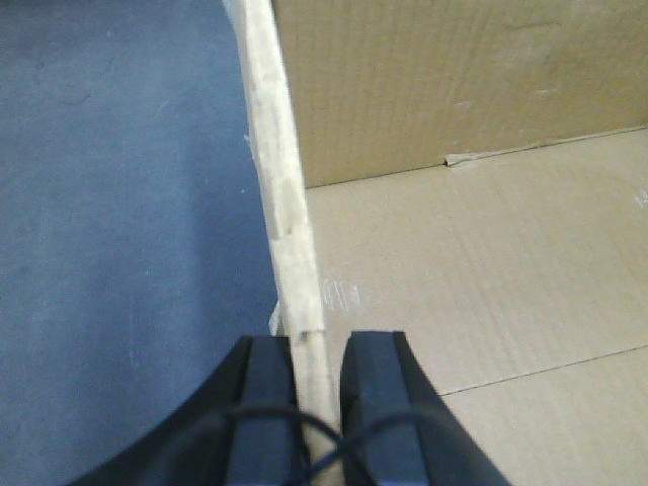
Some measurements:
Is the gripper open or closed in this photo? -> The gripper's fingers are slightly open, with one on each side of the box's edge.
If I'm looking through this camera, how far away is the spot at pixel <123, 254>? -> 54.2 cm.
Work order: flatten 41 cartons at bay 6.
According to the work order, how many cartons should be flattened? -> 41 cartons.
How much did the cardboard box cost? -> The photo can't show that.
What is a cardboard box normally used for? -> Storing or shipping things.
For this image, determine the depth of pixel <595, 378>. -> 28.2 cm.
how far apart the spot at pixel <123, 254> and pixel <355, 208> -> 31.3 cm.
